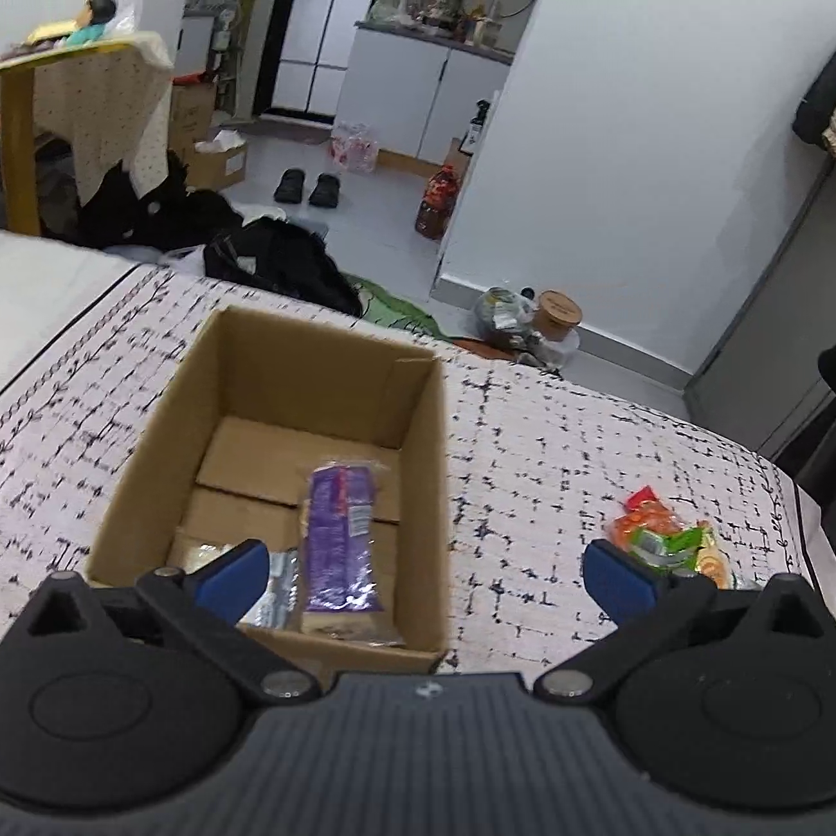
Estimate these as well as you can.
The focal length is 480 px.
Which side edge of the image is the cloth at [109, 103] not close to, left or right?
right
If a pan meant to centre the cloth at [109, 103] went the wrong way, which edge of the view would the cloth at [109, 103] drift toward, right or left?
left
